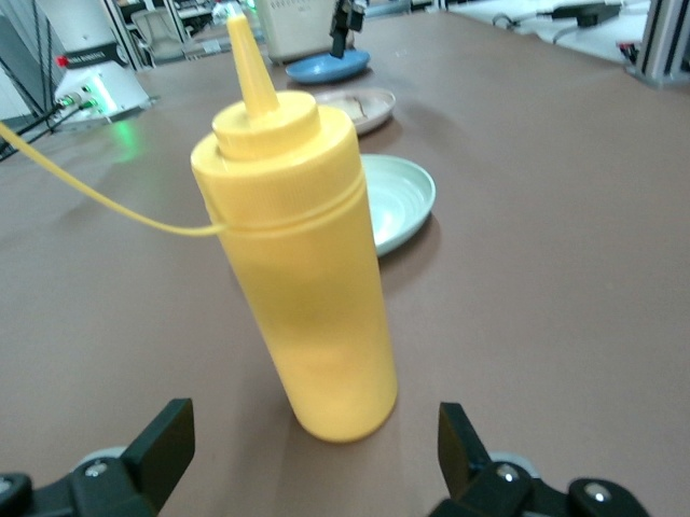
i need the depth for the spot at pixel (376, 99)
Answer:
Around 679 mm.
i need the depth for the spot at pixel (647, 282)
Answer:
Around 279 mm.
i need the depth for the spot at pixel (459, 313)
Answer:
Around 288 mm.
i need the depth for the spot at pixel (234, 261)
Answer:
Around 149 mm.
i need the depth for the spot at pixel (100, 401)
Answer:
Around 281 mm.
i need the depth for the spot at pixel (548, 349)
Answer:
Around 251 mm.
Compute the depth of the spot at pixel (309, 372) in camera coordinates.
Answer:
Estimated at 177 mm.
